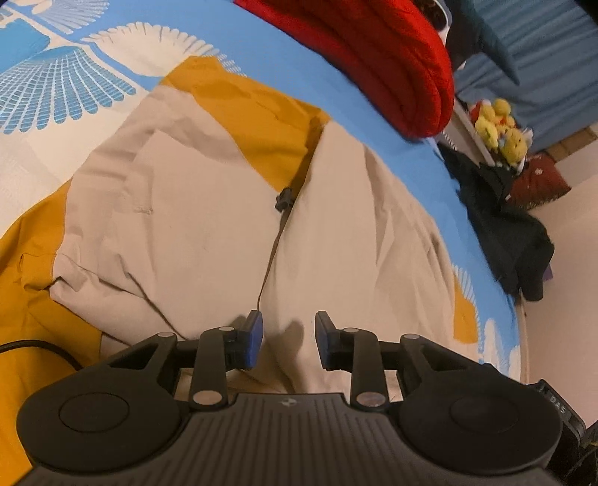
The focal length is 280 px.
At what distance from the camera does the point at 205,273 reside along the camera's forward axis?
0.171 m

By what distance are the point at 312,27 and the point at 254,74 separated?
263mm

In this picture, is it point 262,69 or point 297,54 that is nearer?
point 262,69

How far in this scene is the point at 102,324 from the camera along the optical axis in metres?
0.121

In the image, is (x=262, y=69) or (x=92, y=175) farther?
(x=262, y=69)

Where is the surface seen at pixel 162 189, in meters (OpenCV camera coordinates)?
(-0.086, -0.040, 0.167)

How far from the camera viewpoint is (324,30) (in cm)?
43.9

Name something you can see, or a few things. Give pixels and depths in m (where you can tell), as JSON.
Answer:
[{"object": "blue bedspread", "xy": [262, 49], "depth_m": 0.369}, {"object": "toggle", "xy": [281, 198]}]

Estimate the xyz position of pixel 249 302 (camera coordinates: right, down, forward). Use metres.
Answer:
(-0.028, 0.035, 0.179)

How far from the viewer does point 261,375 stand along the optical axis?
0.507ft

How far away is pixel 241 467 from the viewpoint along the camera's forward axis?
39mm

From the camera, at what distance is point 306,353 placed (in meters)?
0.163

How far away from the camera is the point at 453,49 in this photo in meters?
0.519

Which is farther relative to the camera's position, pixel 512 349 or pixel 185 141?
pixel 512 349

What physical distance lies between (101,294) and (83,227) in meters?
0.040

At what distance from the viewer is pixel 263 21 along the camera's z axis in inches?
16.68

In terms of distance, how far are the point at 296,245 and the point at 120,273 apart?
0.115 m

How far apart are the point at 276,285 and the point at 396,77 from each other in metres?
0.545
